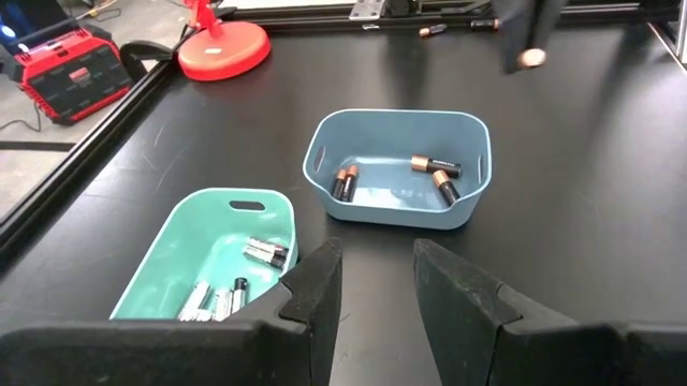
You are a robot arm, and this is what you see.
How much more forward travel do the fingers need to be level with the blue tray seen at (397,166)? Answer in a sentence.
Along the tool axis, the blue tray seen at (397,166) sits beyond the tool tip by 10.1 inches.

What horizontal-and-vertical displacement aligns the gripper with the teal tray seen at (215,257)? Answer in a sentence.
The gripper is lined up with the teal tray seen at (215,257) once it moves 5.2 inches left and 4.2 inches down.

How far does the hand have to reach forward to get level with the teal tray seen at (215,257)? Answer in a sentence.
Only counting the approach direction, the teal tray seen at (215,257) is forward of the fingertip plane by 7.2 inches.

Is the gripper to the left of the blue tray seen at (397,166) in the image?
yes

